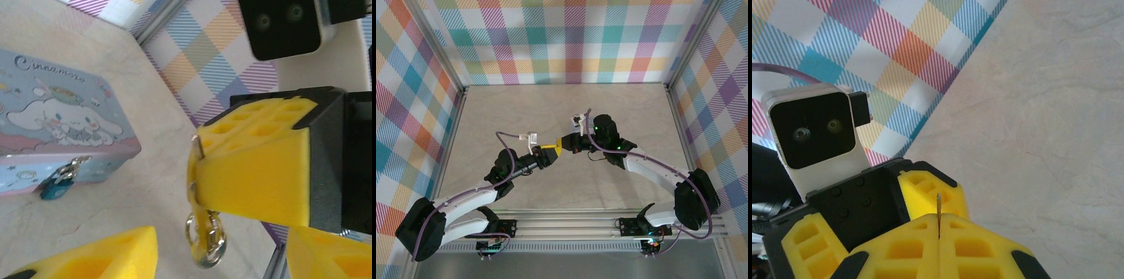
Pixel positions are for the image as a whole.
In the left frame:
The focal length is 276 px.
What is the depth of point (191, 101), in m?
0.819
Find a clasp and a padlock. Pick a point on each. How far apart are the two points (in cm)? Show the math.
Clasp: at (70, 169), depth ≈ 28.3 cm
Padlock: at (53, 189), depth ≈ 28.2 cm
Gap in the image plane ≈ 2.7 cm
Depth gap = 28.3 - 28.2 = 0.1 cm
Straight-line distance = √(gap in the image plane² + depth gap²) = √(2.7² + 0.1²) = 2.7 cm
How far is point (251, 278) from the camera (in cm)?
49.8
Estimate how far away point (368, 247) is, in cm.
7.3
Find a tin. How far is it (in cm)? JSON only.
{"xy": [64, 125], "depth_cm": 27.2}
